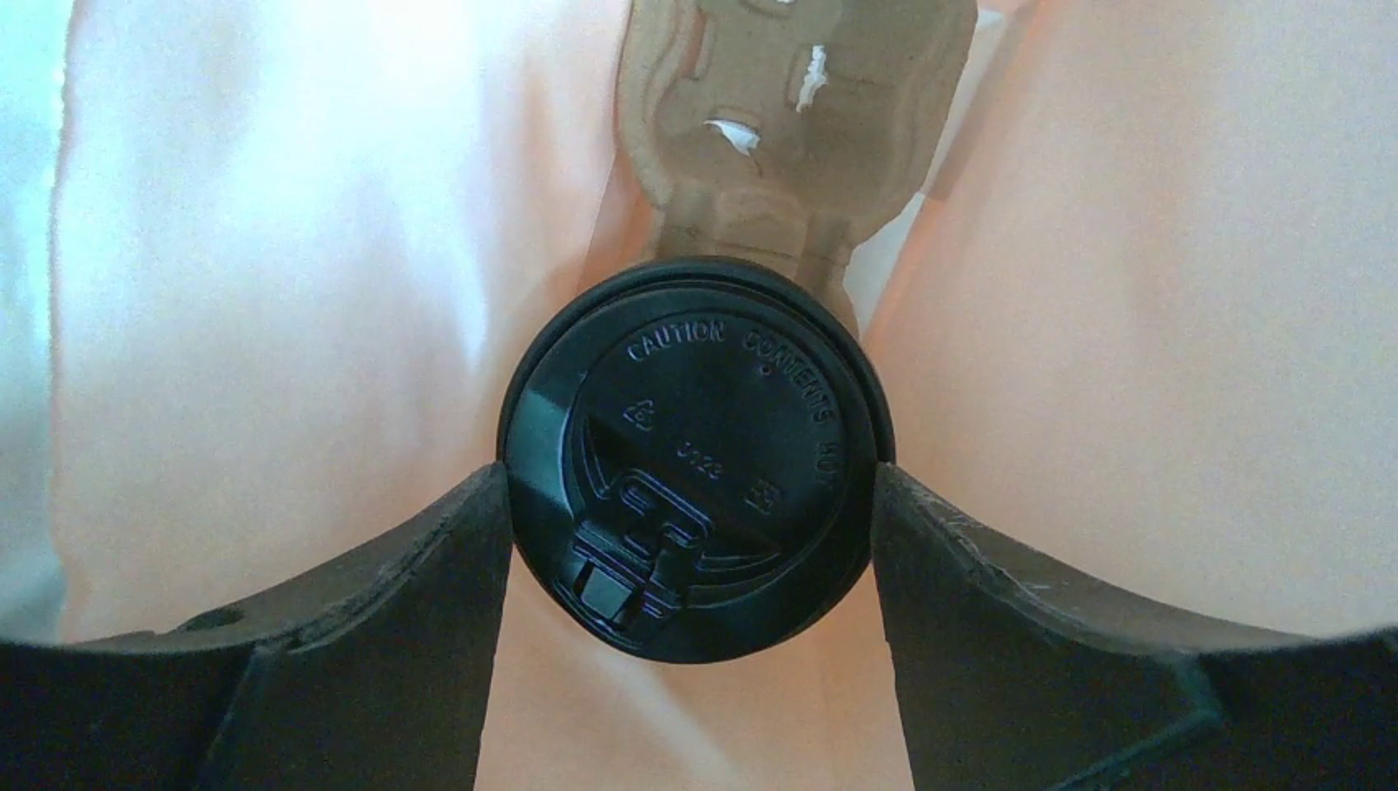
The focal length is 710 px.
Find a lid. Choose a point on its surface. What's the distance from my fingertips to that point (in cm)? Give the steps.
Where the fingertips would meet: at (695, 482), depth ≈ 14.9 cm
Lid: at (696, 427), depth ≈ 13.5 cm
Ahead = object depth - fingertip depth = 13.5 - 14.9 = -1.4 cm
Right of the fingertips ≈ 0.0 cm
Down from the fingertips ≈ -1.2 cm
Distance = √(ahead² + right² + down²) = √((-1.4)² + 0.0² + (-1.2)²) = 1.8 cm
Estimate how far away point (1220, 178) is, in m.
0.224
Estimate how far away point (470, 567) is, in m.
0.114
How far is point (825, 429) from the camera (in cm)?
13.2
